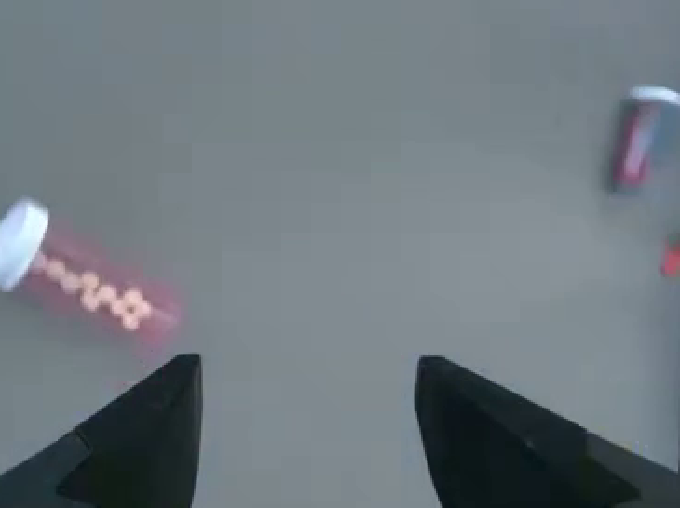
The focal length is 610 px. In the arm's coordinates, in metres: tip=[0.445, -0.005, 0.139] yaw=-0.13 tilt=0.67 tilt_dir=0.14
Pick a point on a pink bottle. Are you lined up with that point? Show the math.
Pink bottle: pixel (73, 283)
Spot straight below the gripper: (72, 281)
Gap right in the picture: about 0.000 m
Gap up in the picture: about -0.001 m
Picture right, in the arm's axes = (cos(yaw), sin(yaw)) = (cos(-0.13), sin(-0.13)) = (0.992, -0.130)
Picture up, in the arm's axes = (-sin(yaw), cos(yaw)) = (0.130, 0.992)
Move = gap right * picture right + gap up * picture up = 0.000 * (0.992, -0.130) + (-0.001) * (0.130, 0.992) = (0.000, -0.001) m
New position = tip + move = (0.445, -0.005) + (0.000, -0.001) = (0.445, -0.006) m
Distance to move = sqrt(0.000^2 + (-0.001)^2) = 0.001 m
Lined up (within 0.02 m)? 0.001 < 0.02, so yes
